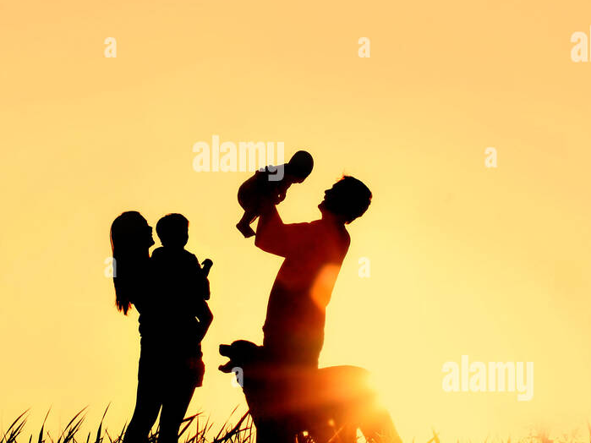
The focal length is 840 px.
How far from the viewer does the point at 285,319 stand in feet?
18.1

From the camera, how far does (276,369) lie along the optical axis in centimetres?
549

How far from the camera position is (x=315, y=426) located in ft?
17.5

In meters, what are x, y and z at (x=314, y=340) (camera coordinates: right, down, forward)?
(0.12, 0.79, 5.57)

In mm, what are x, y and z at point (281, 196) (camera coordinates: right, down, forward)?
(-90, -159, 5450)

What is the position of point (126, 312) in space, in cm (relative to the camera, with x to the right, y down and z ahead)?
(-119, 64, 582)

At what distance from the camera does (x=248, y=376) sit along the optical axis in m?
5.50

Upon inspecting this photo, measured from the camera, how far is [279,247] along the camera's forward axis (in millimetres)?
5454

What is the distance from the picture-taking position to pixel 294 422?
17.4ft

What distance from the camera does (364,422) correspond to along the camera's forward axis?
5.37m

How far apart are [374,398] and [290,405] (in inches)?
21.1

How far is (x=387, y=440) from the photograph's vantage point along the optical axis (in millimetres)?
5151

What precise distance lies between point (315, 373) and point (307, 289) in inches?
21.3

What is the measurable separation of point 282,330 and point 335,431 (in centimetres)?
72

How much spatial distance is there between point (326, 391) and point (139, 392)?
49.6 inches

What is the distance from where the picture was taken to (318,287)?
5557 mm
